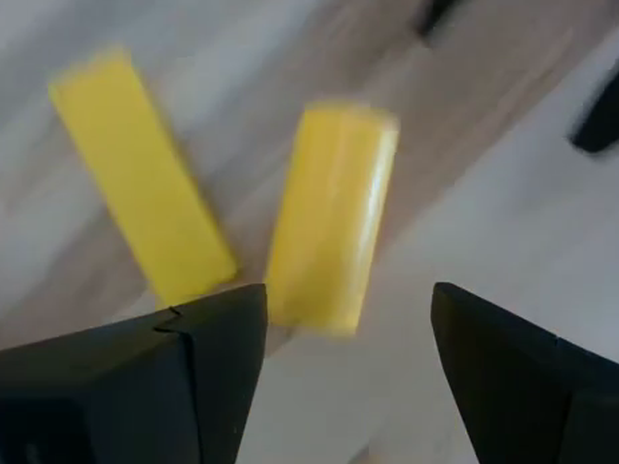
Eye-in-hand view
How far to go forward till I'm level with the yellow block @ (125, 142) (meters)?
Around 0.044 metres forward.
How far must the arm move sideways so the gripper is aligned with the yellow block @ (125, 142) (meters)?
About 0.070 metres to the left.
